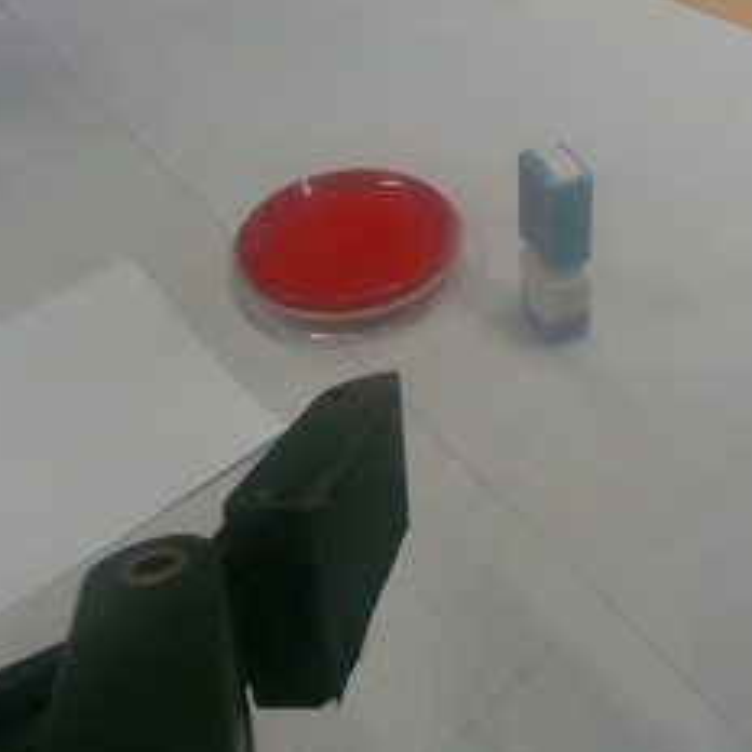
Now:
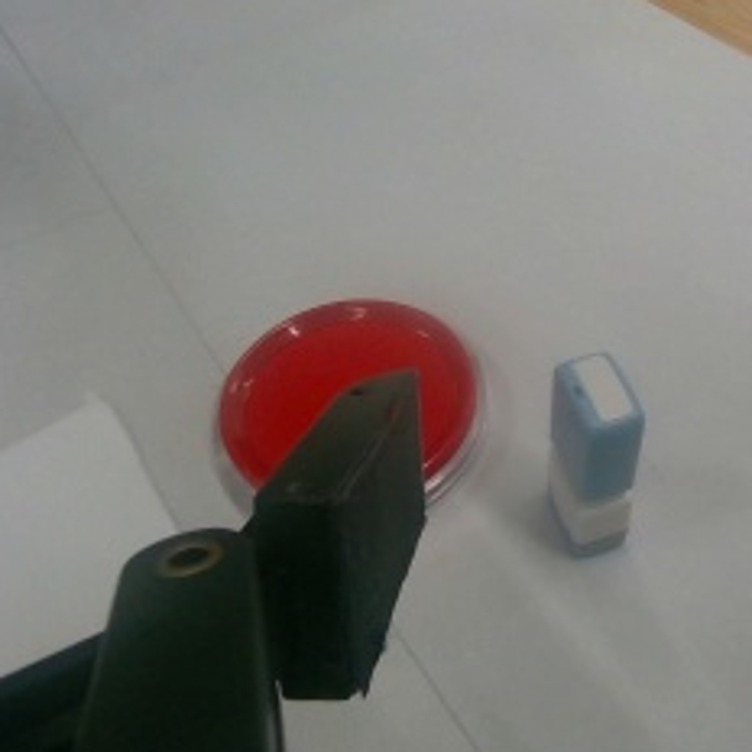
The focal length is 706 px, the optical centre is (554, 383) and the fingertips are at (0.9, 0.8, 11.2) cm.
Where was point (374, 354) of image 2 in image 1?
[366, 207]
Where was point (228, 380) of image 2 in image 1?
[241, 233]
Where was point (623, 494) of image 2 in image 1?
[582, 267]
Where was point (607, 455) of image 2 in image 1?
[566, 221]
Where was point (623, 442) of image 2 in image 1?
[578, 204]
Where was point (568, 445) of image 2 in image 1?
[535, 214]
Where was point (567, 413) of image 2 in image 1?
[532, 180]
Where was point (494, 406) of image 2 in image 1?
[471, 248]
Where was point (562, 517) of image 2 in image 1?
[533, 310]
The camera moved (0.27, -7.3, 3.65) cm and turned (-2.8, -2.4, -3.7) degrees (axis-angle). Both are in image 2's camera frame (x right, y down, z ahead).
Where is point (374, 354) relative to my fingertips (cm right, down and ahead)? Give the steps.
Same point in image 1: (366, 207)
Lens distortion: small
With the camera's turn undone = (366, 207) rotated by (2.8, 2.4, 3.7) degrees = (408, 161)
Disparity in y = 161 - 354 = -193 px
Pixels from centre = 161 - 383 = -222 px
Depth = (focal length * move down - pixels from centre * move ahead) / disparity = (706 * (-7.3) - (-222) * 3.65) / (-193) = (-5153.8 - (-810.3)) / (-193) = -4343.5 / (-193) = 22.5 cm
Right of the camera = (x - centre x) * depth / focal length = (374 - 554) * 22.5 / 706 = -5.7 cm
Down from the camera = (y - centre y) * depth / focal length = (354 - 383) * 22.5 / 706 = -0.9 cm
Offset = (right, down, depth) - fingertips = (-5.7, -0.9, 22.5) - (0.9, 0.8, 11.2) = (-6.6, -1.7, 11.3) cm
If I closed now, would that point be between the fingertips? no
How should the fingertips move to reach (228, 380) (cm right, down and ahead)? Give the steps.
Same point in image 1: (241, 233)
Lens distortion: small
With the camera's turn undone = (241, 233) rotated by (2.8, 2.4, 3.7) degrees = (283, 181)
Disparity in y = 181 - 380 = -199 px
Pixels from centre = 181 - 383 = -202 px
Depth = (focal length * move down - pixels from centre * move ahead) / disparity = (706 * (-7.3) - (-202) * 3.65) / (-199) = (-5153.8 - (-737.3)) / (-199) = -4416.5 / (-199) = 22.2 cm
Right of the camera = (x - centre x) * depth / focal length = (228 - 554) * 22.2 / 706 = -10.3 cm
Down from the camera = (y - centre y) * depth / focal length = (380 - 383) * 22.2 / 706 = -0.1 cm
Offset = (right, down, depth) - fingertips = (-10.3, -0.1, 22.2) - (0.9, 0.8, 11.2) = (-11.2, -0.9, 11.0) cm
If I closed now, would that point be between the fingertips? no
